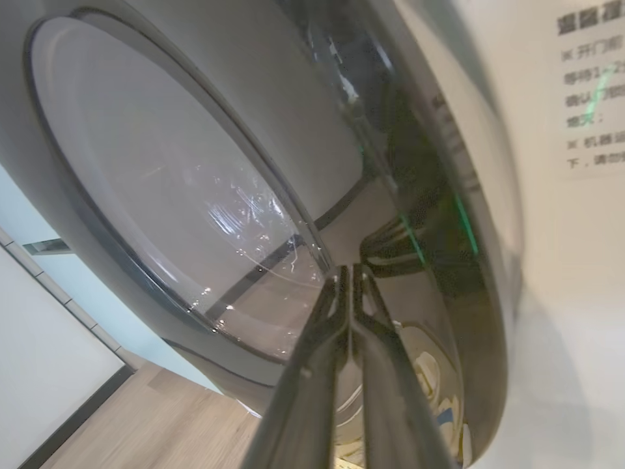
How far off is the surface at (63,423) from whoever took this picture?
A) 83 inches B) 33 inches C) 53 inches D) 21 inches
B) 33 inches
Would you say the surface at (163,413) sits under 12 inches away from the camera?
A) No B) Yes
A) No
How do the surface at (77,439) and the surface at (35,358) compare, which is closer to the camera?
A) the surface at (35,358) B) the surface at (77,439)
B) the surface at (77,439)
